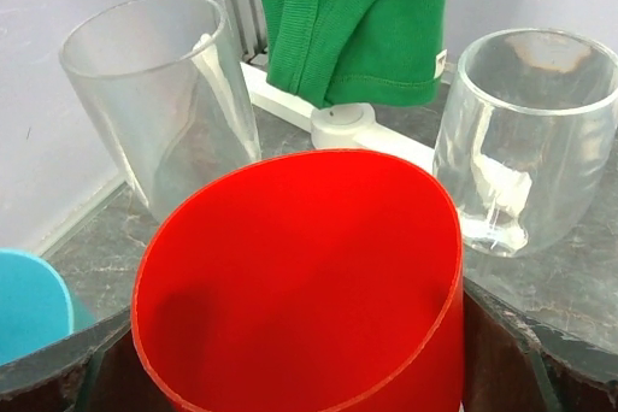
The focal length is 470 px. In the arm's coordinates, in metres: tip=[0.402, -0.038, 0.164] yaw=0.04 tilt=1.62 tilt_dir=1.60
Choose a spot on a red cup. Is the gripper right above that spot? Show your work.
Red cup: at (298, 296)
Spot straight below the gripper: (322, 307)
Error right in the image ≈ -0.008 m
Error up in the image ≈ 0.001 m
Image right, in the arm's axes = (cos(yaw), sin(yaw)) = (cos(0.04), sin(0.04)) = (0.999, 0.040)
Image up, in the arm's axes = (-sin(yaw), cos(yaw)) = (-0.040, 0.999)
Move = error right × image right + error up × image up = -0.008 × (0.999, 0.040) + 0.001 × (-0.040, 0.999) = (-0.008, 0.001) m
Target = tip + move = (0.402, -0.038) + (-0.008, 0.001) = (0.394, -0.037) m
Distance to move = √((-0.008)² + 0.001²) = 0.008 m
Lined up (within 0.02 m)? 0.008 < 0.02, so yes
